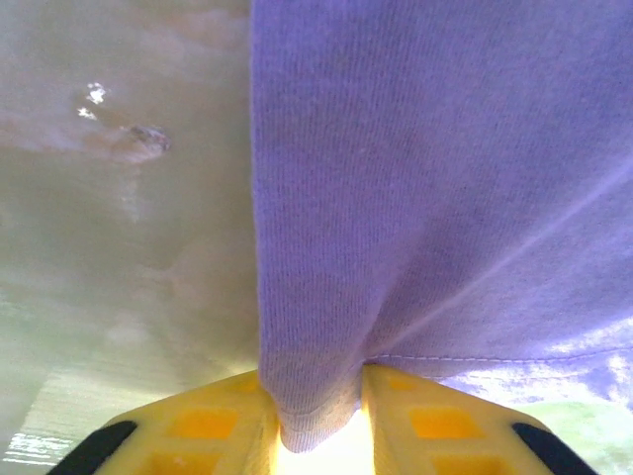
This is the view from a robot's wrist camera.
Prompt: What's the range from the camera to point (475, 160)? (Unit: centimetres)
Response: 6.1 centimetres.

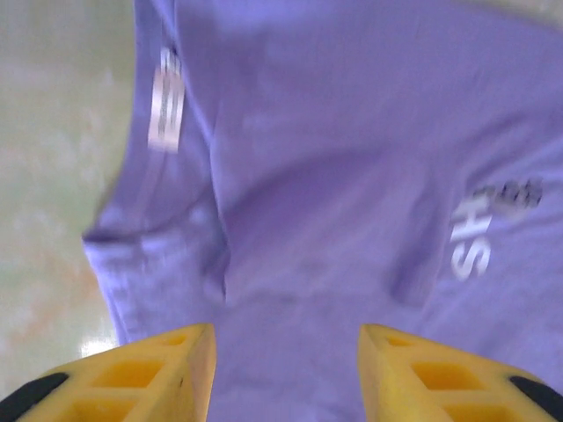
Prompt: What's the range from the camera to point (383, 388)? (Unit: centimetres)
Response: 7.3 centimetres.

